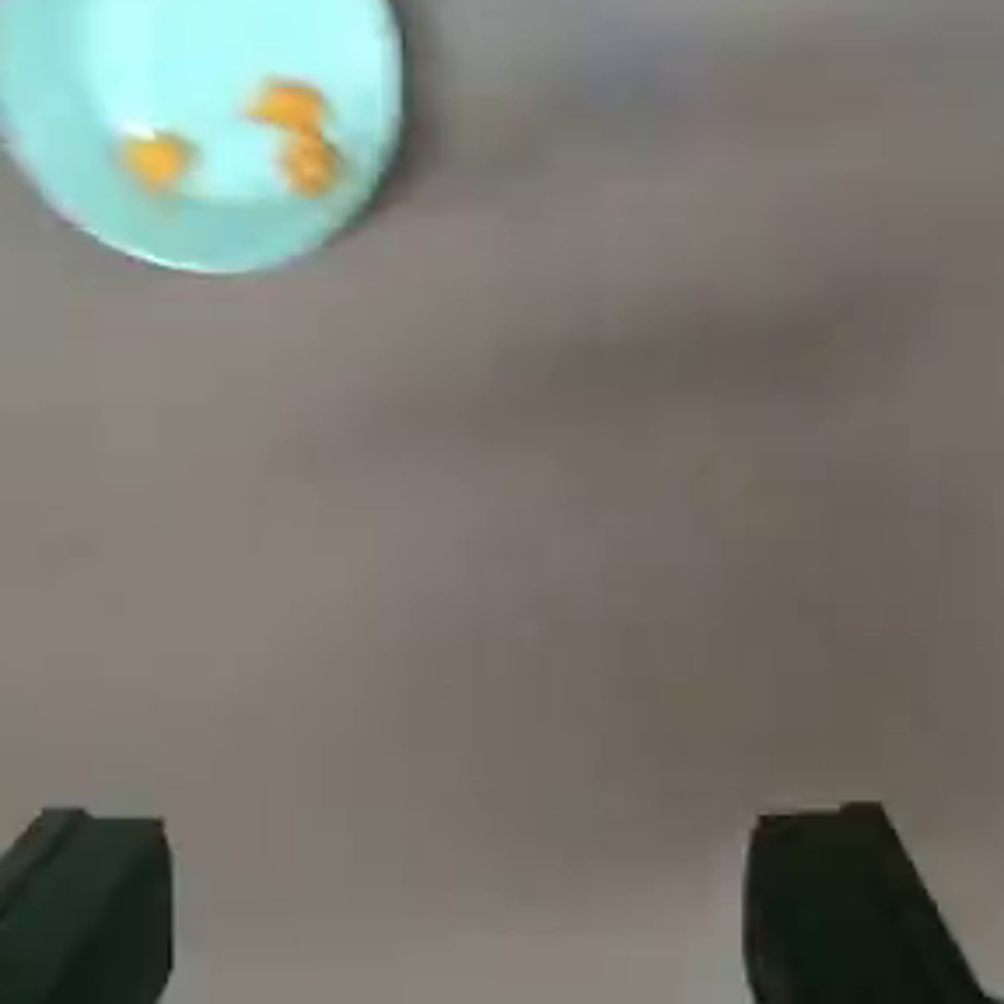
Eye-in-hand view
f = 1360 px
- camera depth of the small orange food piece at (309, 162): 0.435 metres.
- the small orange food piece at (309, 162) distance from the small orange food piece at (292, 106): 0.019 metres.
